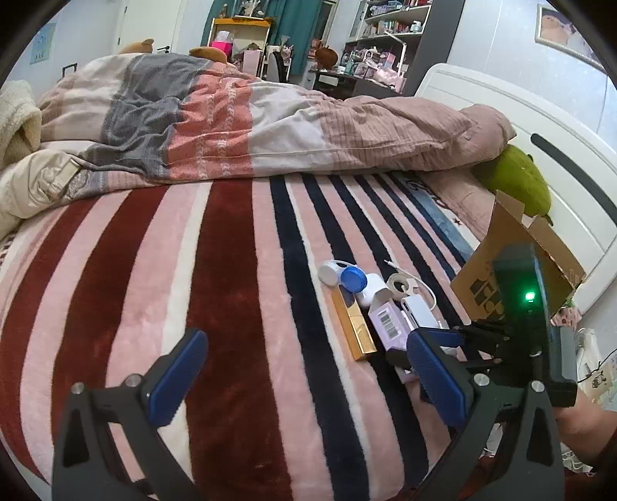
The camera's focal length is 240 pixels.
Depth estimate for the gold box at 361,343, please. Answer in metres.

0.215 metres

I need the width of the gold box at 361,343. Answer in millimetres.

24 millimetres

